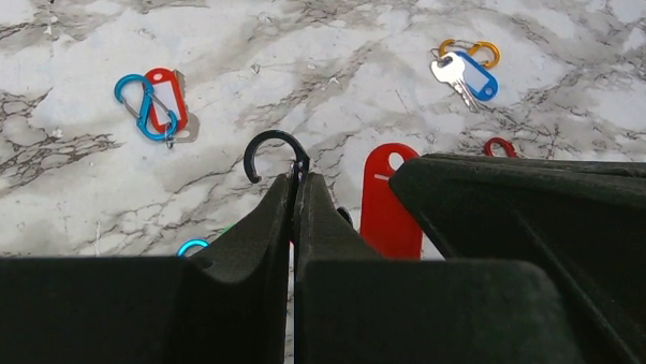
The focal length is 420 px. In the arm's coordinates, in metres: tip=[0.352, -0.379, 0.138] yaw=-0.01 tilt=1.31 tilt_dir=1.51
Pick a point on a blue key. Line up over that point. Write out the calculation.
Blue key: at (475, 84)
Going straight down, the gripper lands at: (264, 243)
Error right in the picture ≈ 0.160 m
Error up in the picture ≈ 0.127 m
Picture right, in the arm's axes = (cos(yaw), sin(yaw)) = (cos(-0.01), sin(-0.01)) = (1.000, -0.010)
Picture up, in the arm's axes = (-sin(yaw), cos(yaw)) = (0.010, 1.000)
Move = error right × picture right + error up × picture up = 0.160 × (1.000, -0.010) + 0.127 × (0.010, 1.000) = (0.161, 0.125) m
Target = tip + move = (0.352, -0.379) + (0.161, 0.125) = (0.513, -0.254) m
Distance to move = √(0.161² + 0.125²) = 0.204 m
Already lined up (within 0.02 m)? 0.204 ≥ 0.02, so no
